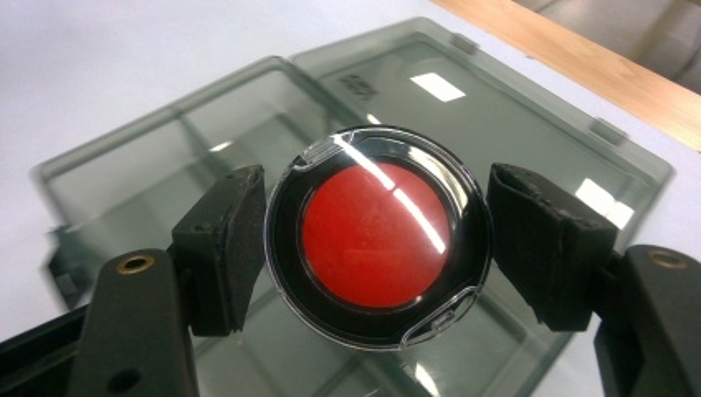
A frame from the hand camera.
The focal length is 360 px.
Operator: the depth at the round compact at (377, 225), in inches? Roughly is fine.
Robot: 3 inches.
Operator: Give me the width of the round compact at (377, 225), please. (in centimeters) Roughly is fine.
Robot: 5 centimeters.
